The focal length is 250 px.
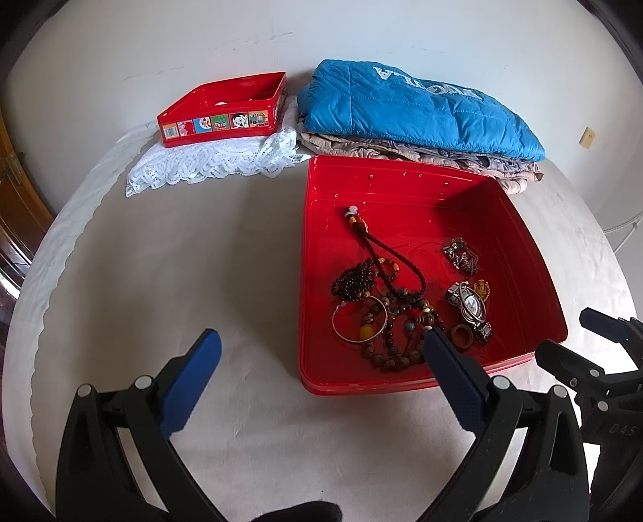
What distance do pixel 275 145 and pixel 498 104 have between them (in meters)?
0.467

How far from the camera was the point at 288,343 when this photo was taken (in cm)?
20.7

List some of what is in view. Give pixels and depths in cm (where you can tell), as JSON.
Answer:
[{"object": "white lace cloth", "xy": [217, 164]}, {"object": "metal chain", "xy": [461, 257]}, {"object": "big red tray", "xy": [522, 257], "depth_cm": 21.8}, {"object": "wristwatch", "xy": [470, 307], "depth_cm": 21.2}, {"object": "smaller red tin", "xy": [223, 110], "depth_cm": 33.0}, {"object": "silver bangle", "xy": [359, 321]}]

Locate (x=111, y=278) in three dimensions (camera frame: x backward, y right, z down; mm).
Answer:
(-232, -273, 19)

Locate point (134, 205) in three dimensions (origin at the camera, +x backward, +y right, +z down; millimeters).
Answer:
(-308, -305, -95)

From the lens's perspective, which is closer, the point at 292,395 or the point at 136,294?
the point at 292,395

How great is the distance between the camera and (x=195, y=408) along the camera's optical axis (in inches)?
6.54

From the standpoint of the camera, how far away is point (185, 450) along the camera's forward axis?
0.466 ft

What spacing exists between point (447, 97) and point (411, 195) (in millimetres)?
229

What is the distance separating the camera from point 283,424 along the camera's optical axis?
167 mm

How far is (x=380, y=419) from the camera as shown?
0.559 feet

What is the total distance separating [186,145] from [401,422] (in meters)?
0.485

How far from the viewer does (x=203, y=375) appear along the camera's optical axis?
85mm

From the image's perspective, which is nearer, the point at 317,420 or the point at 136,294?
the point at 317,420

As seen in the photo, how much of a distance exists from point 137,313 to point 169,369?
8.03 inches

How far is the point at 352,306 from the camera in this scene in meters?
0.229

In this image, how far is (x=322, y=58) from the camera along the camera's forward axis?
17.11 inches

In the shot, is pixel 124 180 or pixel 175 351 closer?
pixel 175 351
